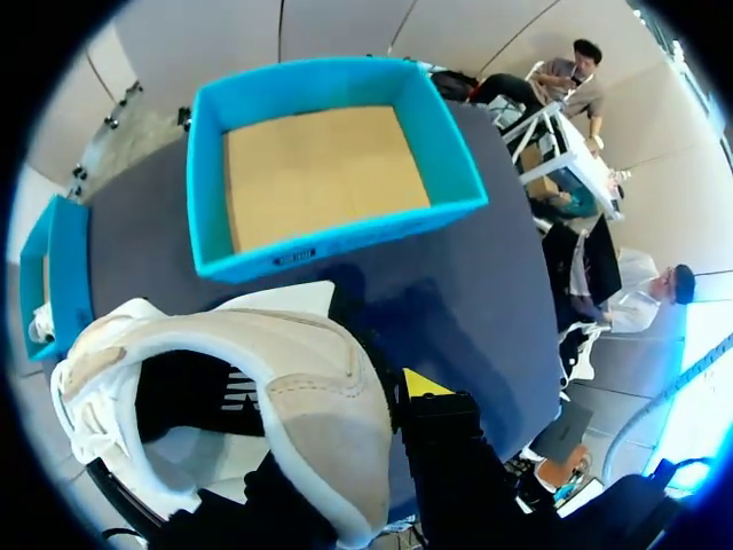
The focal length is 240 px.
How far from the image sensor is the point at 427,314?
0.417 m

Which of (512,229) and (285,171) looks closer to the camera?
(285,171)

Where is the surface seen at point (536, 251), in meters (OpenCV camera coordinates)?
(0.394, -0.078, 0.523)

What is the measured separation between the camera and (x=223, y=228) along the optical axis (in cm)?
29.8

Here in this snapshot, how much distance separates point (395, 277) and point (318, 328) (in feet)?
1.047

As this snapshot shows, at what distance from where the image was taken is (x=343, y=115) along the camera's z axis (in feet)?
1.272

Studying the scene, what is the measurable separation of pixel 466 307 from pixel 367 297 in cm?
19.6

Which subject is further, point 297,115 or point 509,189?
point 509,189

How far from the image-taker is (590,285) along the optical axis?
0.806 meters

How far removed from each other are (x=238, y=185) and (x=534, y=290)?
2.190 ft

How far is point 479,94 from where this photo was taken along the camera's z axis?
1214 millimetres

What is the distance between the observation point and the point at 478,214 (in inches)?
18.35

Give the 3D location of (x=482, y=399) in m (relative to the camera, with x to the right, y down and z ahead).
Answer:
(0.218, 0.255, 0.448)

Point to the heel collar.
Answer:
(326,395)

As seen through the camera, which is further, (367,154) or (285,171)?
(367,154)

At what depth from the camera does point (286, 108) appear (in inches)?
13.02

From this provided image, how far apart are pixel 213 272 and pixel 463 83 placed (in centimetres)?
216.1

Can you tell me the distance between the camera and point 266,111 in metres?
0.317
